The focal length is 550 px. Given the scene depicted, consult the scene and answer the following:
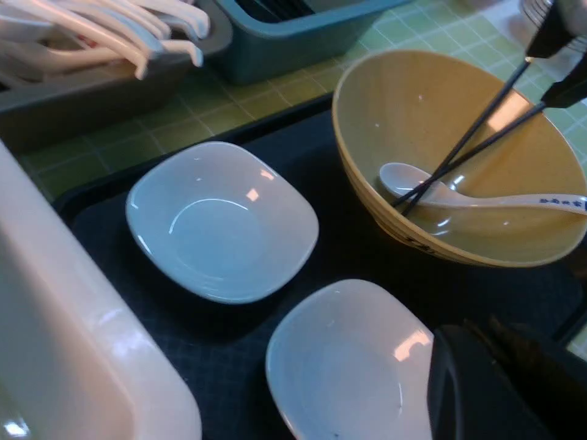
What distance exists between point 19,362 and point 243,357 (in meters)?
0.14

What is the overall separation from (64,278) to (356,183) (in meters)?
0.24

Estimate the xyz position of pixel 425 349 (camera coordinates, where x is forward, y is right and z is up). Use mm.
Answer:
(378, 89, -88)

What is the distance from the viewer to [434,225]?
48.7 cm

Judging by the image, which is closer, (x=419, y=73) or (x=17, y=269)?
(x=17, y=269)

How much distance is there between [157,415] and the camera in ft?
0.61

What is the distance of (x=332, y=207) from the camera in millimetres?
470

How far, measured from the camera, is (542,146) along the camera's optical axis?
0.48 metres

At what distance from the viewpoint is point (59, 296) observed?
0.664 feet

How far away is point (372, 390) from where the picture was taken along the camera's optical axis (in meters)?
0.37

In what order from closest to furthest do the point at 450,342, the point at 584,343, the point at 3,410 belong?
the point at 450,342, the point at 3,410, the point at 584,343

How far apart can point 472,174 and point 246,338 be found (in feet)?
0.88

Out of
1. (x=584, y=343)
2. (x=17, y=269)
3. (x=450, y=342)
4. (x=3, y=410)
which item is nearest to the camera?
(x=450, y=342)

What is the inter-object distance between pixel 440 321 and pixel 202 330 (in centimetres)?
18.9

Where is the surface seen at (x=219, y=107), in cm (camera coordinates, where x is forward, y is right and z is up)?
(50.3, -6.8, 10.3)

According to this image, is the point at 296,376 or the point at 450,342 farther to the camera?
the point at 296,376

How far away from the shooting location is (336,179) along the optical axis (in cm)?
49.2

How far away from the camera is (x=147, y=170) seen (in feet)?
1.39

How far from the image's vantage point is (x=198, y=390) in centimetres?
34.0

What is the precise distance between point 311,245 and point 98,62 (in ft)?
0.63

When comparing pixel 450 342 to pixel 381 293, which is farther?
pixel 381 293

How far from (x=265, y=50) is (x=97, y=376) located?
351 mm

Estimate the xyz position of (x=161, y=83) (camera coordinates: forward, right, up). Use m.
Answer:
(0.420, -0.101, 0.104)
